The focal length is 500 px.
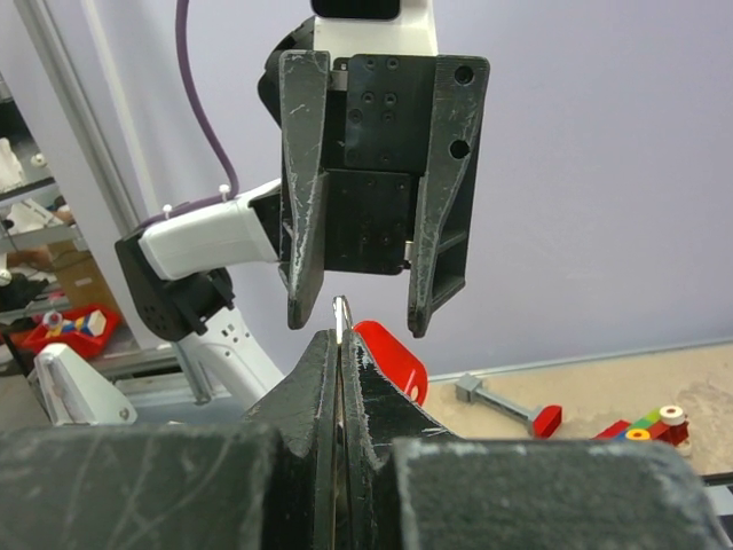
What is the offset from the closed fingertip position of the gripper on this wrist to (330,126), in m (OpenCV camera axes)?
(-0.008, -0.096, 0.080)

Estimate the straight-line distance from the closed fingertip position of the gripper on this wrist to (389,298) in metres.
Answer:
0.705

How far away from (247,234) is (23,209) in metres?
0.884

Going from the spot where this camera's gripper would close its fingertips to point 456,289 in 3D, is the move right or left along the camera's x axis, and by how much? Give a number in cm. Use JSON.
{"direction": "right", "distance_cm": 4.9}

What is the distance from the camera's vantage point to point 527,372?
839 millimetres

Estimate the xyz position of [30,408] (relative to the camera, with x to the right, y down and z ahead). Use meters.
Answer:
(-1.568, 0.622, 2.221)

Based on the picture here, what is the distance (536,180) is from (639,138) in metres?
0.148

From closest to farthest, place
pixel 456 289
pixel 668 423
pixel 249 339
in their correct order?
pixel 456 289, pixel 249 339, pixel 668 423

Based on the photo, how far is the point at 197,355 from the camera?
54.9 cm

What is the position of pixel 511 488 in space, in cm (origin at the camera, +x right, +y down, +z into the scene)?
(0.9, 1.4, 3.2)

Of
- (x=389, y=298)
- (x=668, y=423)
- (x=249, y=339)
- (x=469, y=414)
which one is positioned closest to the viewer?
(x=249, y=339)

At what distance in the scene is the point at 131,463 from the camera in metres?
0.032

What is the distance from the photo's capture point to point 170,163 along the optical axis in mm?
761

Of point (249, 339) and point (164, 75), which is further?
point (164, 75)

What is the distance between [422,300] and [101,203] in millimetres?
890

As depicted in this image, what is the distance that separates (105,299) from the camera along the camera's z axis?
117.6 centimetres

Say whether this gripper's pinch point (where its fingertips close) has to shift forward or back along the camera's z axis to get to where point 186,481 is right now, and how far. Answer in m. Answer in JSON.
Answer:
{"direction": "back", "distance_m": 0.116}

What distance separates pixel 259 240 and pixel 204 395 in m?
0.582

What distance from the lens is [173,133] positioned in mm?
741

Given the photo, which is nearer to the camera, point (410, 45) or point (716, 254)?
point (410, 45)

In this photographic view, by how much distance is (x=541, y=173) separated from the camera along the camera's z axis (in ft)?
2.451

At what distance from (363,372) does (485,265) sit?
739 millimetres

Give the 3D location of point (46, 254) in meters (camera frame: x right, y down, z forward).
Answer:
(-0.745, -0.047, 1.116)

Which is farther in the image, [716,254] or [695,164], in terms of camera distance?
[716,254]

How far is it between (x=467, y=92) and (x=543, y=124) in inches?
22.10

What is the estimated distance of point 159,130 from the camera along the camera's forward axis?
0.739 m

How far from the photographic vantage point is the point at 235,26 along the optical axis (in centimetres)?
65.5
